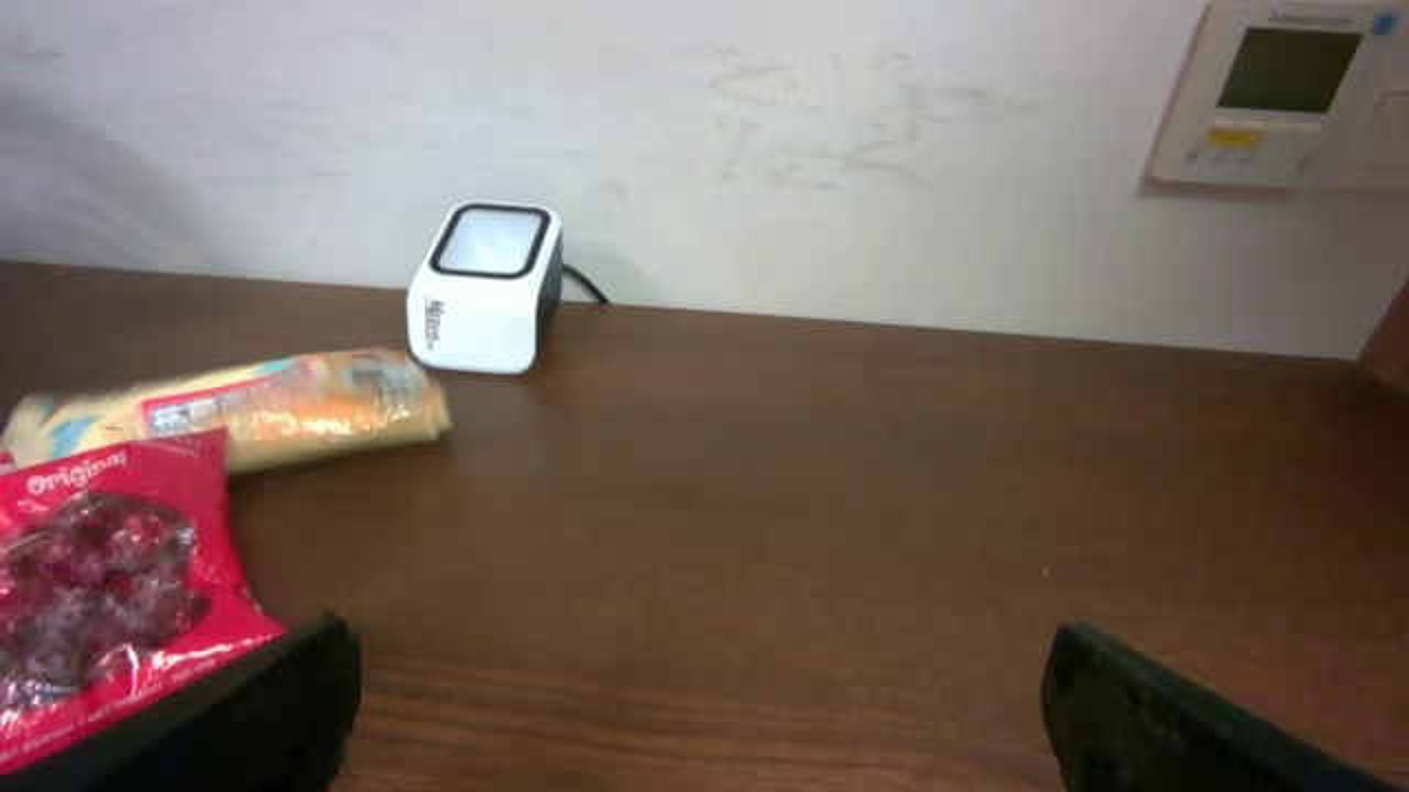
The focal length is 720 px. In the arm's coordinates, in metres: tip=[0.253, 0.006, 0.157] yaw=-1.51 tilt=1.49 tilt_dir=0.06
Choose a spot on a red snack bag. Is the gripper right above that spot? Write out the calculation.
Red snack bag: pixel (128, 612)
Going straight down, the gripper lands: below the picture
Gap right in the picture ≈ -0.199 m
Gap up in the picture ≈ 0.115 m
Picture right, in the arm's axes = (cos(yaw), sin(yaw)) = (cos(-1.51), sin(-1.51)) = (0.061, -0.998)
Picture up, in the arm's axes = (-sin(yaw), cos(yaw)) = (0.998, 0.061)
Move = gap right × picture right + gap up × picture up = -0.199 × (0.061, -0.998) + 0.115 × (0.998, 0.061) = (0.103, 0.206) m
Target = tip + move = (0.253, 0.006) + (0.103, 0.206) = (0.356, 0.212) m
Distance to move = √(0.103² + 0.206²) = 0.230 m
Lined up (within 0.02 m)? 0.230 ≥ 0.02, so no
